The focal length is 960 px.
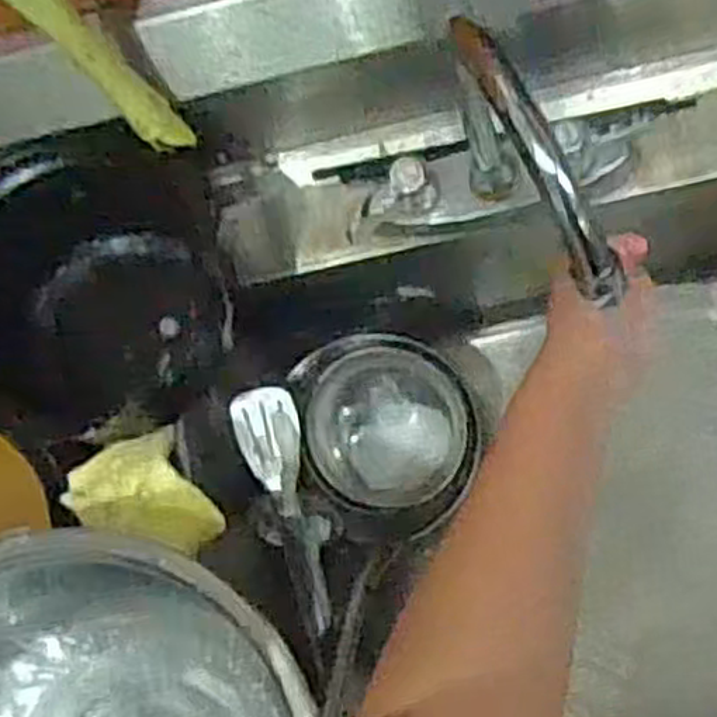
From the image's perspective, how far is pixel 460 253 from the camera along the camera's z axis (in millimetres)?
802

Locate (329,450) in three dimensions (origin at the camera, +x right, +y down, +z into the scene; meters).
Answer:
(-0.019, 0.073, 0.749)

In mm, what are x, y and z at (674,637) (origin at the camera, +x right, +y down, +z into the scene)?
(181, 160, 515)

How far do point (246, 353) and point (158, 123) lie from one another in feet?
0.647

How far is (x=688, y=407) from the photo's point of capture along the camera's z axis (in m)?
0.585

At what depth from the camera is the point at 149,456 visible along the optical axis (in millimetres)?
629

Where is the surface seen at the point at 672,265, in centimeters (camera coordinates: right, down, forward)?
(20.9, -6.2, 62.6)

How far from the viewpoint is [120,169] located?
0.658m

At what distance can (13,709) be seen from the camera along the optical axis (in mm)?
627

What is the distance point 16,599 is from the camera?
624 mm

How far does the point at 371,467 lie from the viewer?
75.2 centimetres

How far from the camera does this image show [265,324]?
75.2cm

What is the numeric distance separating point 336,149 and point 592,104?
6.72 inches

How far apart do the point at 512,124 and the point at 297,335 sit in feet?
1.237

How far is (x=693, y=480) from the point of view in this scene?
1.837 feet

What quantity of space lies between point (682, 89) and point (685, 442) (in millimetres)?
230

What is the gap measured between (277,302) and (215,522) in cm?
19.5
